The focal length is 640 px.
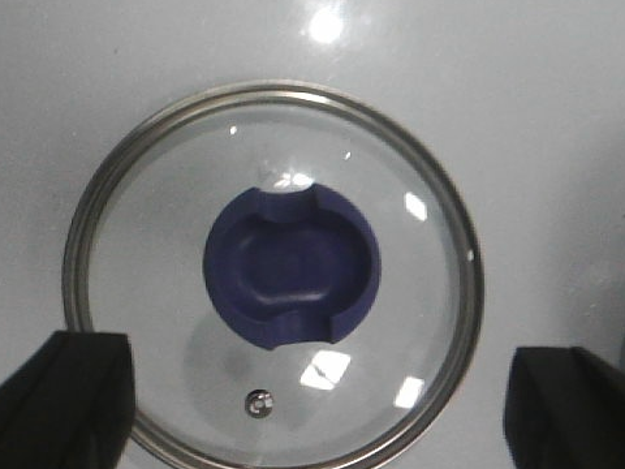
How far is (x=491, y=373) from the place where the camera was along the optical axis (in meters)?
0.275

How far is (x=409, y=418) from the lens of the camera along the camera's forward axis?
0.264 m

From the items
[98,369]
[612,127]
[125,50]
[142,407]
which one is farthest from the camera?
[612,127]

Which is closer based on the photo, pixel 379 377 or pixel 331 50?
pixel 379 377

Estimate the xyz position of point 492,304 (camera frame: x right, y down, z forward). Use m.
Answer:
(0.079, 0.031, 0.280)

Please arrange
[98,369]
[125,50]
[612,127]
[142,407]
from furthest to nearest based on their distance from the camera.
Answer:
[612,127]
[125,50]
[142,407]
[98,369]

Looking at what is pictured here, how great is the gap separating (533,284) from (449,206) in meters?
0.051

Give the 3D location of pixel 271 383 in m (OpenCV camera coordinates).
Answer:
(-0.017, 0.061, 0.264)

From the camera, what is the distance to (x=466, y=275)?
275mm

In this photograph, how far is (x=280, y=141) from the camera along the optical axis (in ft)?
0.916

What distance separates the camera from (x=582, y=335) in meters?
0.281

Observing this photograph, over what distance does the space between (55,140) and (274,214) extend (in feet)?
0.357

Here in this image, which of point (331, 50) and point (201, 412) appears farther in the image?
point (331, 50)

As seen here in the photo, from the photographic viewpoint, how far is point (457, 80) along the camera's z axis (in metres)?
0.294

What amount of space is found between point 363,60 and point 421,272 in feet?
0.327

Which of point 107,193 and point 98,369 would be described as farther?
point 107,193

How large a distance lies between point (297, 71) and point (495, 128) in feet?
0.308

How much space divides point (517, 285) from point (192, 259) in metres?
0.142

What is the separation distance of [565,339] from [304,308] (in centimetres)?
13.2

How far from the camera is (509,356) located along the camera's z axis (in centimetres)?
27.7

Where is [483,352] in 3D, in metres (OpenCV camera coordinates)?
(0.074, 0.051, 0.276)

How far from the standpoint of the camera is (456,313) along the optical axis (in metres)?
0.277

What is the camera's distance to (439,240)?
28.1cm
